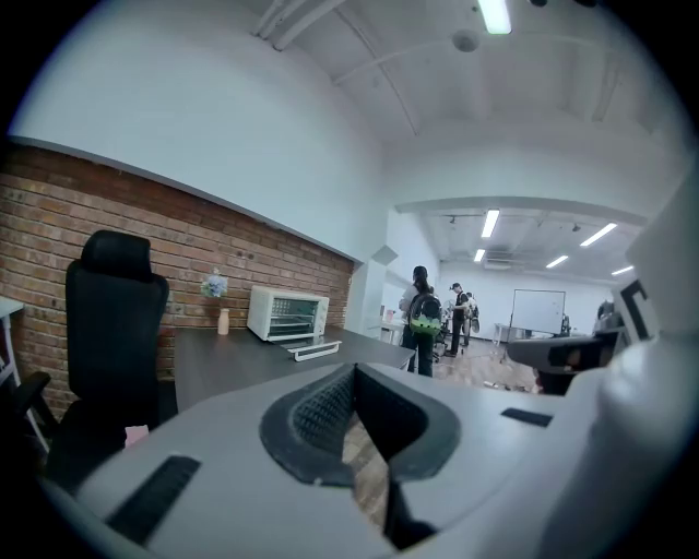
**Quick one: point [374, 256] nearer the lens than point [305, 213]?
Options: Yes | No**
No

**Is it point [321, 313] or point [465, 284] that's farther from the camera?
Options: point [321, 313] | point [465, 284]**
point [465, 284]

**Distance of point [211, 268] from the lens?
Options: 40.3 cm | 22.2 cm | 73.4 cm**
73.4 cm

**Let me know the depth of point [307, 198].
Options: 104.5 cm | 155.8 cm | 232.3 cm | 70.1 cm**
104.5 cm

